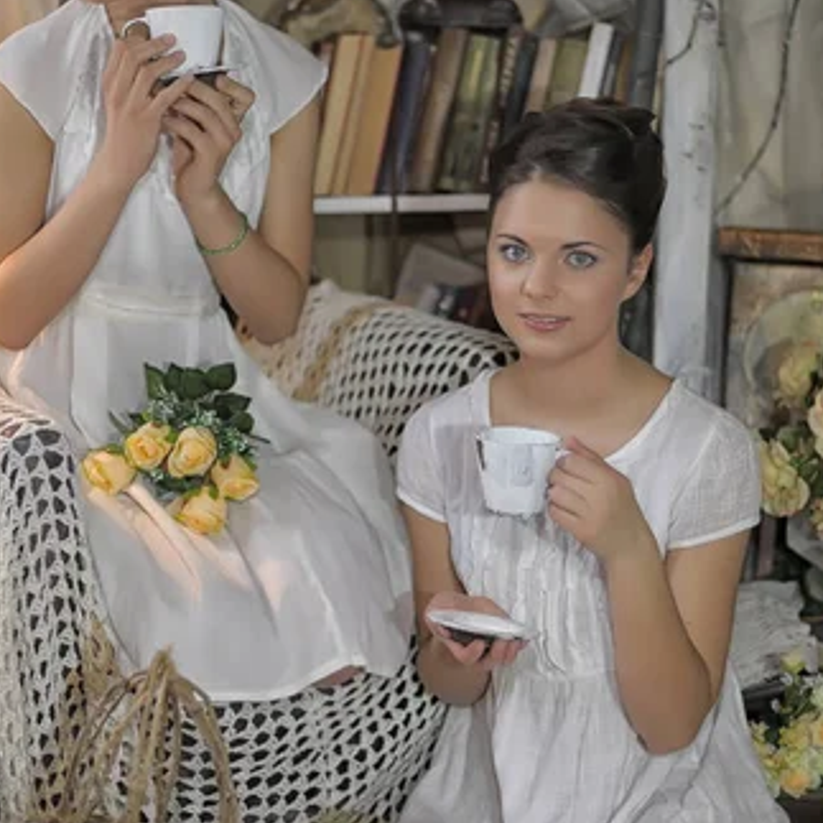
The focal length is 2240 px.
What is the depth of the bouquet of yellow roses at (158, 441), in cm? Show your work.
Edge pixels: (81, 463), (256, 463)
True size ≈ 18.7 cm
Size in pixels = 256 - 81 = 175 px
Depth = focal length * true size / size in pixels = 2240 * 18.7 / 175 = 239.4 cm
